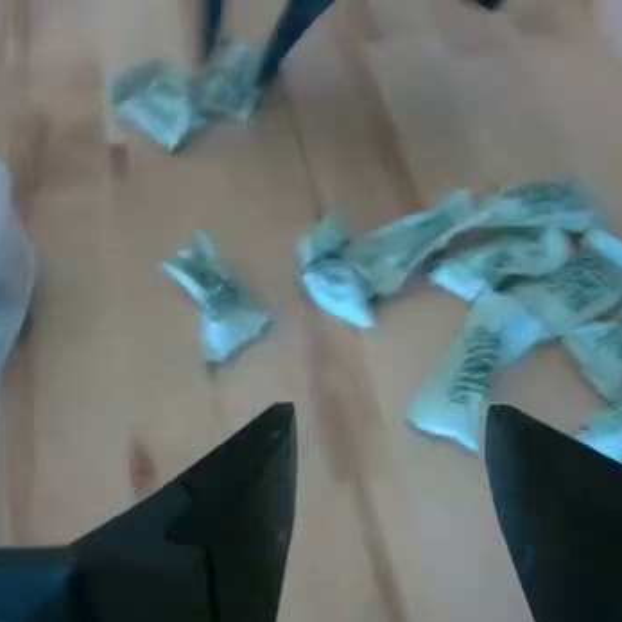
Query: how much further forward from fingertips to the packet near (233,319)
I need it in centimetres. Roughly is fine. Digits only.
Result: 10
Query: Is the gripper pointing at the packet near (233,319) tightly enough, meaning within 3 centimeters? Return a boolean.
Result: False
